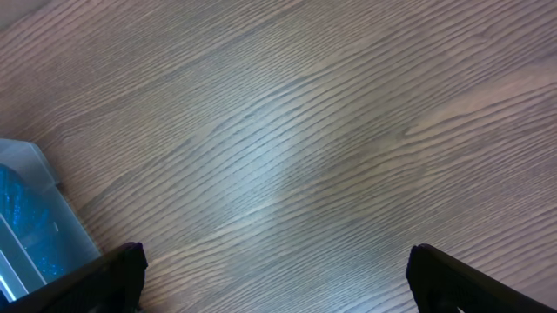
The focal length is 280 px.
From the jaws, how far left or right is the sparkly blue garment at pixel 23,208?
0.289m to the left.
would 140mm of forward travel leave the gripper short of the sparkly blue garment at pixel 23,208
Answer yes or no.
Yes.
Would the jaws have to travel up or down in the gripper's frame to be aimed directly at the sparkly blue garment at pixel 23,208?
Down.
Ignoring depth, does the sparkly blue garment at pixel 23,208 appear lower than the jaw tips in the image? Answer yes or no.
No.
